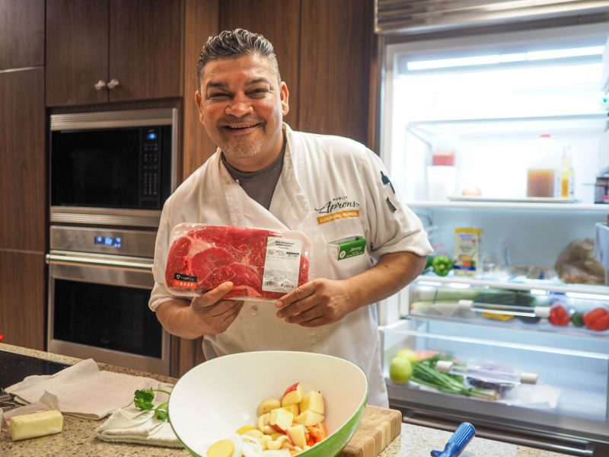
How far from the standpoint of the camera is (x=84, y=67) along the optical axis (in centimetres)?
291

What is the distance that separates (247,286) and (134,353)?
1772 mm

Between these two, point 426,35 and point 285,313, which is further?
point 426,35

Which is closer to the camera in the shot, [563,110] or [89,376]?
[89,376]

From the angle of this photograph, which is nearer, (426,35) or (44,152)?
(426,35)

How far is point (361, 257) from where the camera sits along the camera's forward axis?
1.58 m

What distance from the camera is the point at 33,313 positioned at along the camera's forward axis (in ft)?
10.2

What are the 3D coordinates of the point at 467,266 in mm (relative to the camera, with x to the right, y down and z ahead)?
(700, 162, 2471)

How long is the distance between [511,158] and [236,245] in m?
1.72

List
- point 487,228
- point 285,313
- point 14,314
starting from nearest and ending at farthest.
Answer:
1. point 285,313
2. point 487,228
3. point 14,314

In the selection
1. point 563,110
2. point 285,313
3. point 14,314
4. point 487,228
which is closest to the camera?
point 285,313

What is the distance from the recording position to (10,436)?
3.76 ft

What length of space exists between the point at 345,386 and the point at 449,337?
148 cm

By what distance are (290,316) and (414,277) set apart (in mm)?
452

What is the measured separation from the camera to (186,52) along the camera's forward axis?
8.54 feet

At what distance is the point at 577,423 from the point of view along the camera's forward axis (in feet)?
6.97

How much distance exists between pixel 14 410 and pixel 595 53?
2.18 metres

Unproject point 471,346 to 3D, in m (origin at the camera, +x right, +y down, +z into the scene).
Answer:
(0.74, 0.52, 2.54)

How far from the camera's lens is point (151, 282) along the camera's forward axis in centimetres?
273

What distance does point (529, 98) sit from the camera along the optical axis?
2496 mm

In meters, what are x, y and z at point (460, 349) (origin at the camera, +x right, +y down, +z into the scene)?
(0.69, 0.54, 2.55)

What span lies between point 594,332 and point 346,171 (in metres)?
1.25

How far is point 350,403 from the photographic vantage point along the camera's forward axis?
38.9 inches
